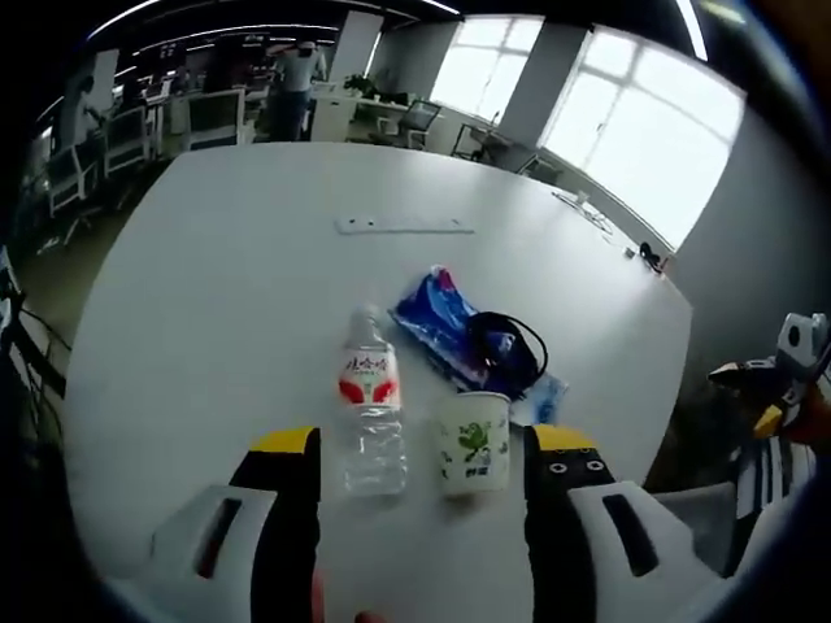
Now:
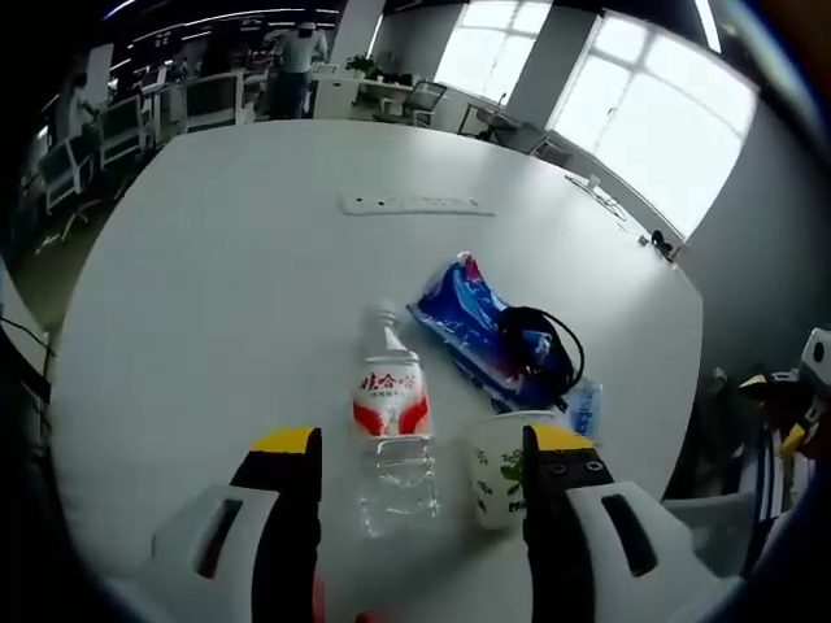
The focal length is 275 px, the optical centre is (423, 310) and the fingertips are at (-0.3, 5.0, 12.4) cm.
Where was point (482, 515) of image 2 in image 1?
[445, 483]
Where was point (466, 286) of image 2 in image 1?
[440, 294]
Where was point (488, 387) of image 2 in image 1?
[456, 379]
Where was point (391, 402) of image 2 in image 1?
[368, 378]
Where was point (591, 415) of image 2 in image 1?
[554, 407]
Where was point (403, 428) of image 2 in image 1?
[376, 398]
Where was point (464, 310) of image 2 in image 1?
[435, 314]
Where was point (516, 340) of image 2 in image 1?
[481, 339]
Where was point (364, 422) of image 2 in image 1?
[347, 393]
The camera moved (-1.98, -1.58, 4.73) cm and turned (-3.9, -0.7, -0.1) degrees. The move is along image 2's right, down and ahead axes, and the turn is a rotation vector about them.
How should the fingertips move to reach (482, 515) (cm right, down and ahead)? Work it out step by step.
In image 1: (445, 483)
Lens distortion: too large to triangulate
Depth ~ 13.8 cm
Right of the camera ~ 3.8 cm
Down from the camera ~ 13.3 cm
Offset = (right, down, depth) - fingertips = (3.8, 13.3, 13.8) - (-0.3, 5.0, 12.4) = (4.1, 8.3, 1.4) cm
If I closed now, would that point be between the fingertips? no
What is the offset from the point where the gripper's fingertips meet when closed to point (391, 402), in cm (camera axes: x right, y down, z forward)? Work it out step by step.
In image 1: (368, 378)
Lens distortion: small
With the camera's turn undone = (368, 378) rotated by (3.9, 0.7, 0.1) degrees = (372, 358)
Parallax in y = 358 - 402 = -44 px
Pixels from centre = 358 - 310 = 48 px
Depth = (focal length * move down - pixels from centre * move ahead) / parallax = (275 * (-1.58) - 48 * 4.73) / (-44) = (-434.5 - 227.04) / (-44) = -661.54 / (-44) = 15.0 cm
Right of the camera ~ -1.8 cm
Down from the camera ~ 5.2 cm
Offset = (right, down, depth) - fingertips = (-1.8, 5.2, 15.0) - (-0.3, 5.0, 12.4) = (-1.5, 0.2, 2.6) cm
If I closed now, would that point be between the fingertips? no
